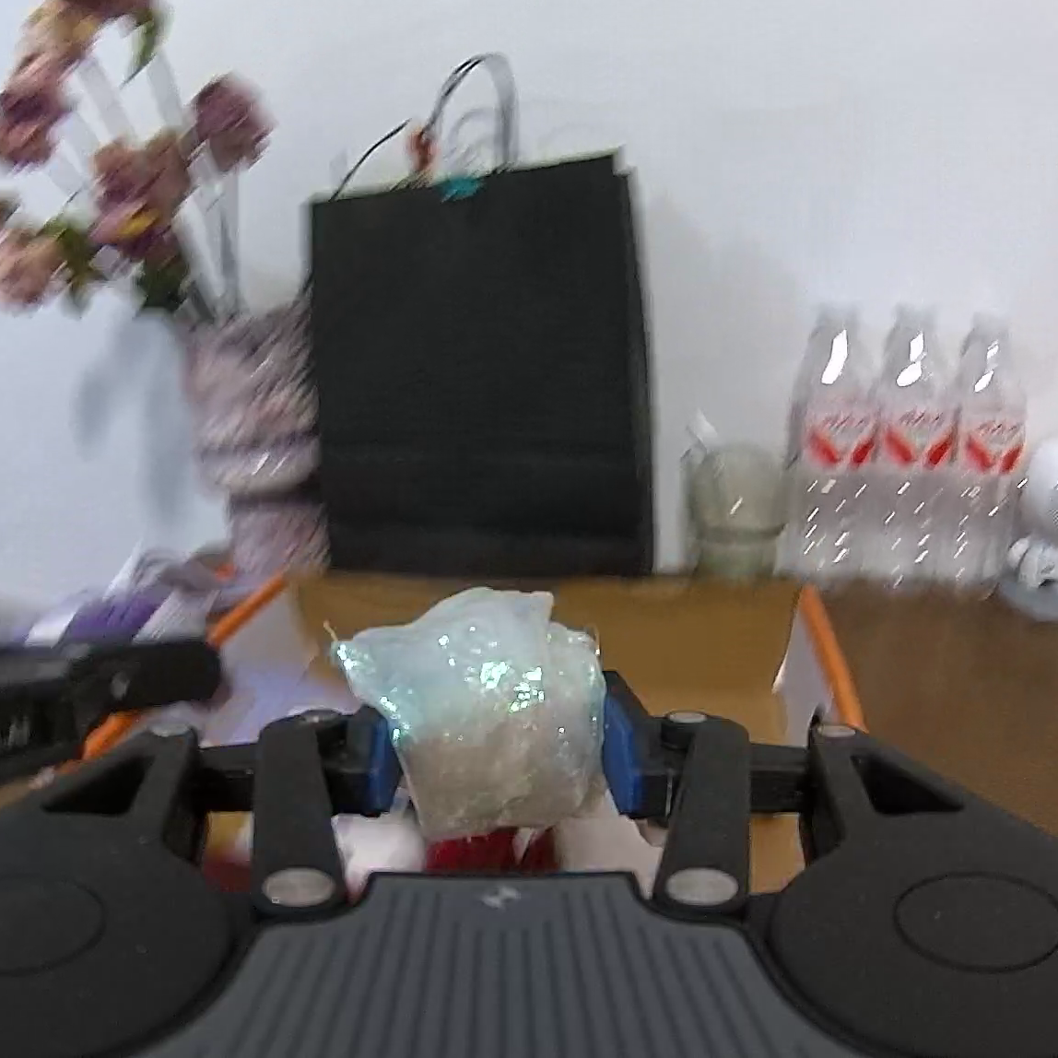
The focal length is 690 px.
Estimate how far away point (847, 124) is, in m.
0.417
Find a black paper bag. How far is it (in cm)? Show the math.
Location: (477, 323)
Edge pixels: (469, 182), (494, 575)
Apparent size = sqrt((494 - 469)^2 + (575 - 182)^2) = 394 px
True size: about 29.1 cm
Distance from the camera = focal length * true size / apparent size = 690 * 29.1 / 394 = 51.0 cm
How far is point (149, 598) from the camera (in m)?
0.432
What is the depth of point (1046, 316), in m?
0.410
